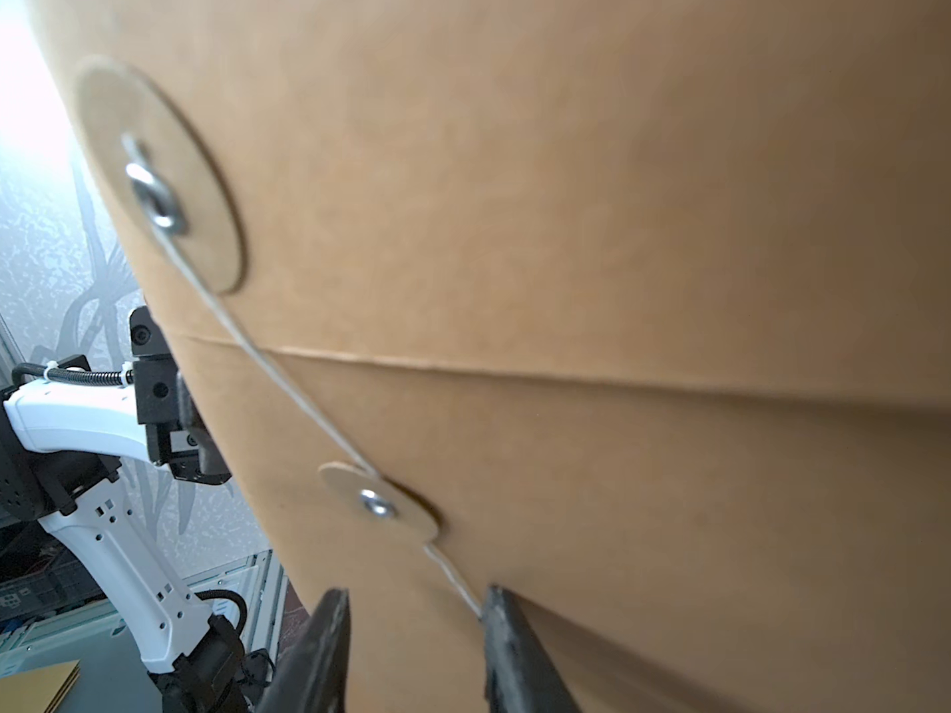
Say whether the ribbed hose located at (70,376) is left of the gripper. yes
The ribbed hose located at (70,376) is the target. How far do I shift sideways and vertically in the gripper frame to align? 28.9 centimeters left; 9.8 centimeters down
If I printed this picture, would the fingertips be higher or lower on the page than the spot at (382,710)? higher
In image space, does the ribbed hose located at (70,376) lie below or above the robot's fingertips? above
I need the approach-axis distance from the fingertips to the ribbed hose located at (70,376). 26.2 centimeters
